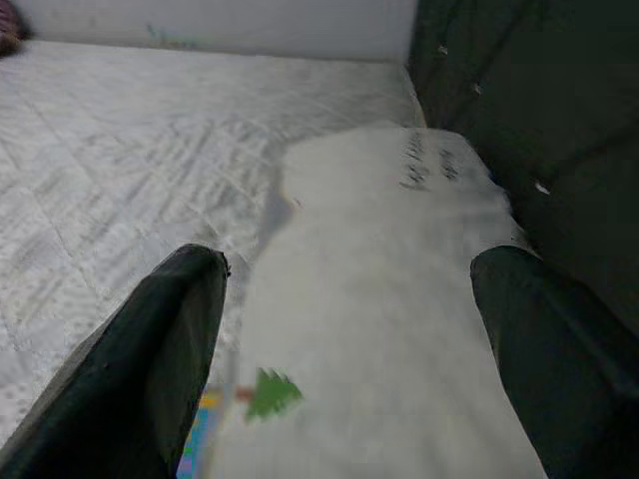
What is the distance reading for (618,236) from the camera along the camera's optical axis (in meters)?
0.325

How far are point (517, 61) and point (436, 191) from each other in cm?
23.2

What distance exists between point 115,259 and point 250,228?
8.06 inches

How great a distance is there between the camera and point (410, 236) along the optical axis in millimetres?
386

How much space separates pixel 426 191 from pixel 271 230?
181mm

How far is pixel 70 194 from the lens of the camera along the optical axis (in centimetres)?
71.8

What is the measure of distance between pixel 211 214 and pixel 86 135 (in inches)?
16.47

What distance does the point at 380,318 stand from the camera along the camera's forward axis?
1.065 feet

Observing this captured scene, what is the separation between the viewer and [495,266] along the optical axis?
0.093m

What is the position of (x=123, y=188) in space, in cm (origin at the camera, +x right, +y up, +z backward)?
(-35.6, 8.8, -73.8)

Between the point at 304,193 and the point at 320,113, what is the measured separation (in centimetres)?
57.3

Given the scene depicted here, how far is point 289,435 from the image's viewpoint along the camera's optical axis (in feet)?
0.956

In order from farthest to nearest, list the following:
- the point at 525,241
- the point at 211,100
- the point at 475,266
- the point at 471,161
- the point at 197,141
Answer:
1. the point at 211,100
2. the point at 197,141
3. the point at 471,161
4. the point at 525,241
5. the point at 475,266

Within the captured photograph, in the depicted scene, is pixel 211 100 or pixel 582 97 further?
pixel 211 100

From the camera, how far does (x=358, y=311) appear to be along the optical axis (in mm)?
334

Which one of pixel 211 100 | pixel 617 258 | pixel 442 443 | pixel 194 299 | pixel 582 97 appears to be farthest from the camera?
pixel 211 100

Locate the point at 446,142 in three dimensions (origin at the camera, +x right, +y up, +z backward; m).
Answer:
(0.176, 0.131, -0.562)

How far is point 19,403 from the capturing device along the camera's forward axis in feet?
1.408

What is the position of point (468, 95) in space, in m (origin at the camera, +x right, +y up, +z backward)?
(0.253, 0.240, -0.690)

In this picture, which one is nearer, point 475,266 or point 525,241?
point 475,266

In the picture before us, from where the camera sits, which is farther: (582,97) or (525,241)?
(525,241)

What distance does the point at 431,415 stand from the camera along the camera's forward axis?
0.272 meters

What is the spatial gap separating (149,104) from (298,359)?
0.912m
